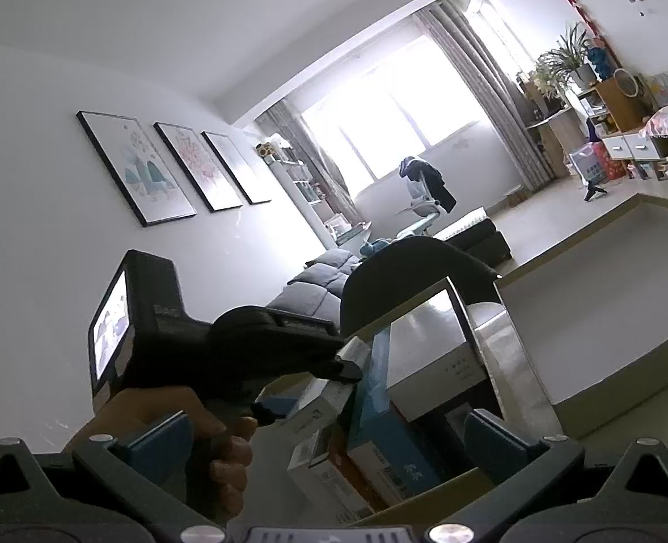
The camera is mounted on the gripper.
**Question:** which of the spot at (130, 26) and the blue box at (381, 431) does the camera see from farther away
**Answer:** The spot at (130, 26).

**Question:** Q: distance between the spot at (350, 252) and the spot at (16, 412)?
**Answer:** 9.8 feet.

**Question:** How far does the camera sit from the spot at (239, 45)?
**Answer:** 10.0 feet.

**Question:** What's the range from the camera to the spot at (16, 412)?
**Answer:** 2.5 feet.

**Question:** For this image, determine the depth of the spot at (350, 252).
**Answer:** 11.7 feet.

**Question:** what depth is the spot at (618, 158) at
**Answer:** 8.7 feet.

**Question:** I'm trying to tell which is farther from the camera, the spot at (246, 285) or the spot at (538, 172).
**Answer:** The spot at (538, 172).

